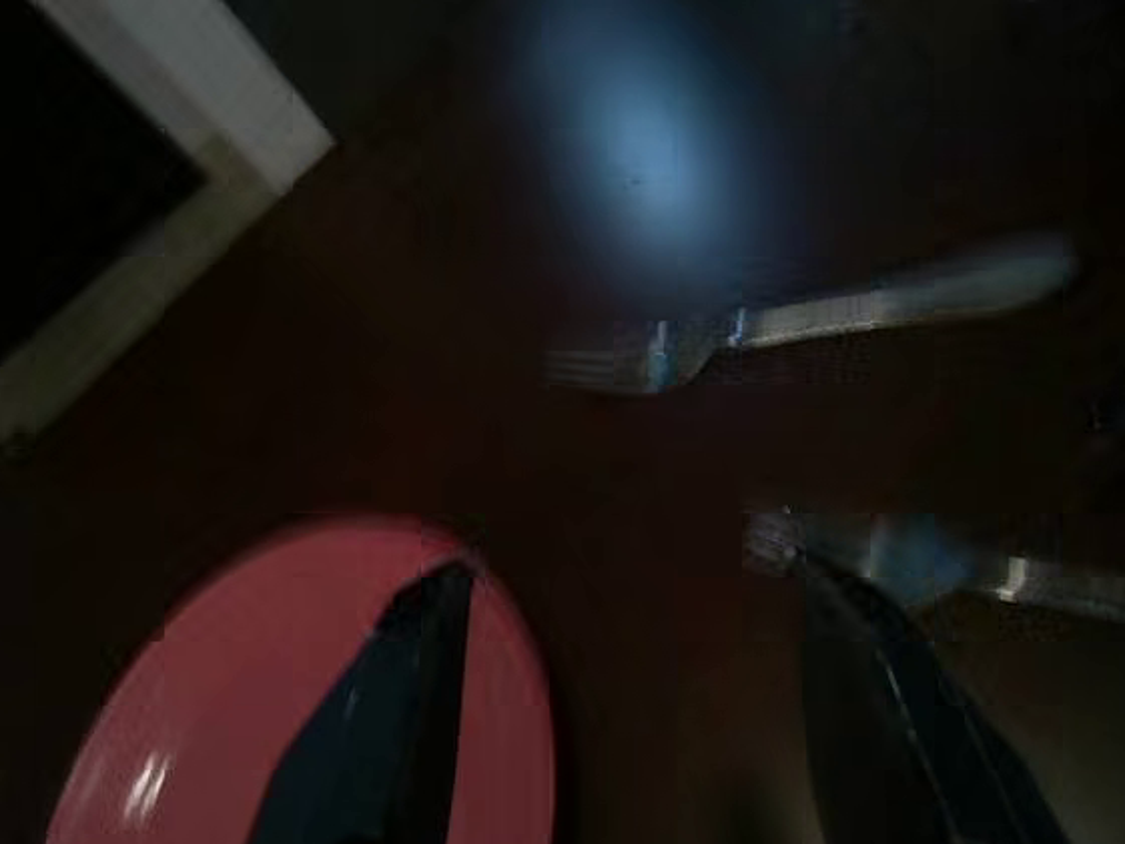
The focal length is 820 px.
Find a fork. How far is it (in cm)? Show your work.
Pixel: (983, 281)
Edge pixels: (552, 381), (1074, 260)
Span in pixels = sqrt((1074 - 552)^2 + (381 - 260)^2) = 536 px
Physical span ≈ 17.7 cm
Distance from the camera = focal length * physical span / span in pixels = 820 * 17.7 / 536 = 27.1 cm
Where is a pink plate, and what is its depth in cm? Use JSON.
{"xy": [181, 752], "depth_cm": 31.6}
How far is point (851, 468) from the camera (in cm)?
24.2
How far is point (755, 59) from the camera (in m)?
0.37
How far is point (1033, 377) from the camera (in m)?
0.23
